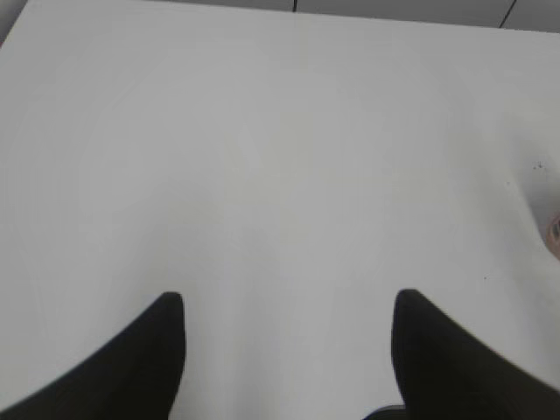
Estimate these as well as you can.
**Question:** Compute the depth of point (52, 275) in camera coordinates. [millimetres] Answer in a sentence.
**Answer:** Point (52, 275) is at a depth of 395 millimetres.

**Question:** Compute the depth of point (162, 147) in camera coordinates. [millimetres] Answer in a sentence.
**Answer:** Point (162, 147) is at a depth of 504 millimetres.

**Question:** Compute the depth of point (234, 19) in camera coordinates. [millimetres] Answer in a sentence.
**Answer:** Point (234, 19) is at a depth of 687 millimetres.

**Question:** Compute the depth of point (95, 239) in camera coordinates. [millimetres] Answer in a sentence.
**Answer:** Point (95, 239) is at a depth of 421 millimetres.

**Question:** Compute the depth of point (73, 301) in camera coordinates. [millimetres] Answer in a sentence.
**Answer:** Point (73, 301) is at a depth of 381 millimetres.

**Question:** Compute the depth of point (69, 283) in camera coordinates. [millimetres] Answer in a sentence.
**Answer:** Point (69, 283) is at a depth of 391 millimetres.

